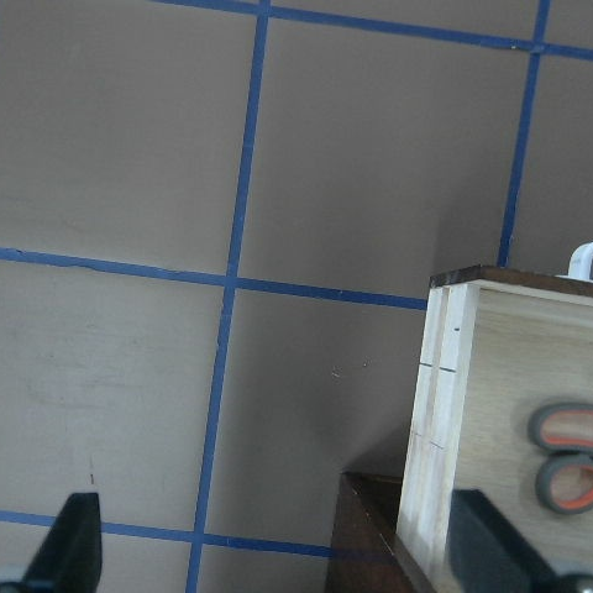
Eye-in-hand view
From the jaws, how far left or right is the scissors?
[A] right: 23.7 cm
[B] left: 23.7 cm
[A]
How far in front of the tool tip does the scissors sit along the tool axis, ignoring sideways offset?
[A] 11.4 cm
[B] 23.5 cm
[B]
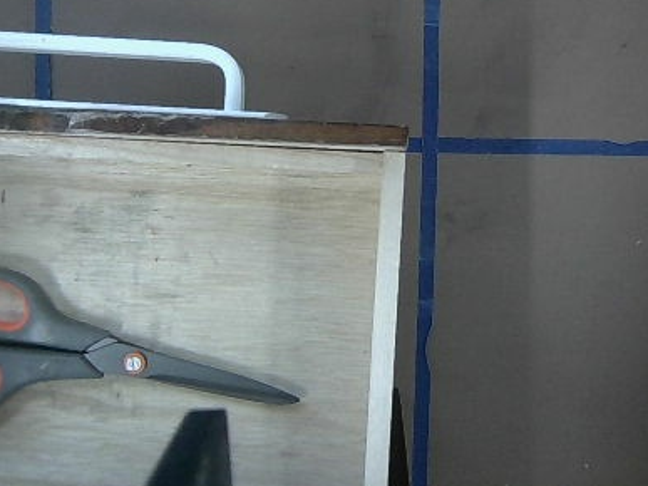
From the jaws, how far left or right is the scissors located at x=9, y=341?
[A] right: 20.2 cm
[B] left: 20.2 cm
[B]
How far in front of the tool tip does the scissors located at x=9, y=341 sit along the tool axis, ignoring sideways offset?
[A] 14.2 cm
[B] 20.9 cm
[B]
